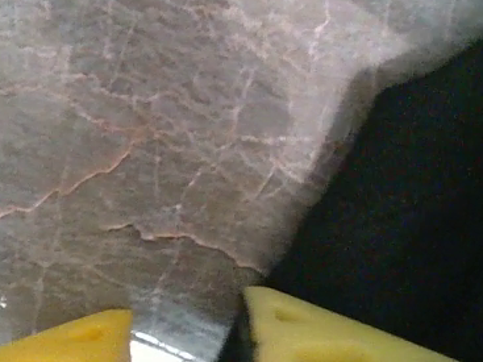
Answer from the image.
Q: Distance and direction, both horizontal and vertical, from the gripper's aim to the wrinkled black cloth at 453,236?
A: 1.8 in right and 0.6 in up should do it.
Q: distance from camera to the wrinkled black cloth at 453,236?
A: The camera is 3.5 in from the wrinkled black cloth at 453,236.
